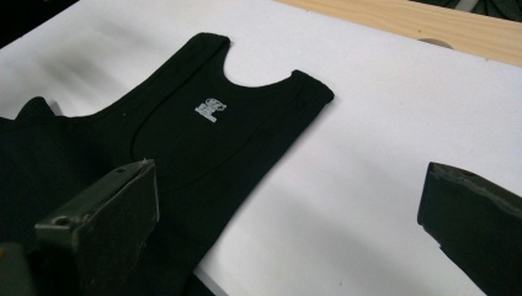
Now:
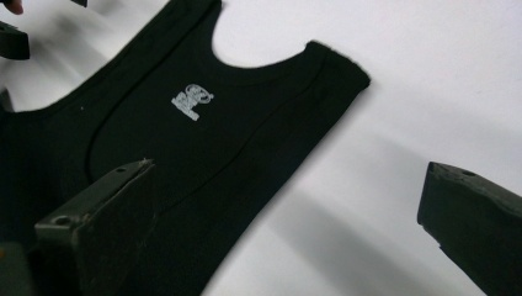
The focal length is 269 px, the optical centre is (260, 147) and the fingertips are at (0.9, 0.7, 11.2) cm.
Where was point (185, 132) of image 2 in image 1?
[206, 130]
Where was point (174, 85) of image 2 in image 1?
[196, 98]
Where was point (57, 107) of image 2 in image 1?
[103, 114]
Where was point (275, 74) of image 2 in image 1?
[270, 92]
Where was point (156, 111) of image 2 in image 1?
[184, 116]
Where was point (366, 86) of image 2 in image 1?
[330, 100]
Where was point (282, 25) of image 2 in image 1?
[275, 59]
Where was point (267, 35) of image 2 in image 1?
[264, 65]
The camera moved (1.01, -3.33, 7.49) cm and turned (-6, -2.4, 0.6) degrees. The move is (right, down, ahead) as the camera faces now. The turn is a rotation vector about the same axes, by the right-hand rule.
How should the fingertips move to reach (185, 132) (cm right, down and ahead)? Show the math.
Same point in image 1: (206, 130)
Lens distortion: small
Corrected for the turn = (206, 130) rotated by (6, 2.4, -0.6) degrees = (217, 102)
Disparity in x = 217 - 185 = 32 px
Pixels from centre = 217 - 260 = -43 px
Depth = (focal length * move right - pixels from centre * move ahead) / disparity = (269 * 1.01 - (-43) * 7.49) / 32 = (271.69 - (-322.07)) / 32 = 593.76 / 32 = 18.6 cm
Right of the camera = (x - centre x) * depth / focal length = (185 - 260) * 18.6 / 269 = -5.2 cm
Down from the camera = (y - centre y) * depth / focal length = (132 - 147) * 18.6 / 269 = -1.0 cm
From the fingertips = (right, down, depth) - fingertips = (-5.2, -1.0, 18.6) - (0.9, 0.7, 11.2) = (-6.1, -1.7, 7.4) cm
Between the fingers? no
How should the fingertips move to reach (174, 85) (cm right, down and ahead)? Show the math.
Same point in image 1: (196, 98)
Lens distortion: small
Corrected for the turn = (196, 98) rotated by (6, 2.4, -0.6) degrees = (206, 69)
Disparity in x = 206 - 174 = 32 px
Pixels from centre = 206 - 260 = -54 px
Depth = (focal length * move right - pixels from centre * move ahead) / disparity = (269 * 1.01 - (-54) * 7.49) / 32 = (271.69 - (-404.46)) / 32 = 676.15 / 32 = 21.1 cm
Right of the camera = (x - centre x) * depth / focal length = (174 - 260) * 21.1 / 269 = -6.7 cm
Down from the camera = (y - centre y) * depth / focal length = (85 - 147) * 21.1 / 269 = -4.9 cm
From the fingertips = (right, down, depth) - fingertips = (-6.7, -4.9, 21.1) - (0.9, 0.7, 11.2) = (-7.6, -5.6, 9.9) cm
Between the fingers? no
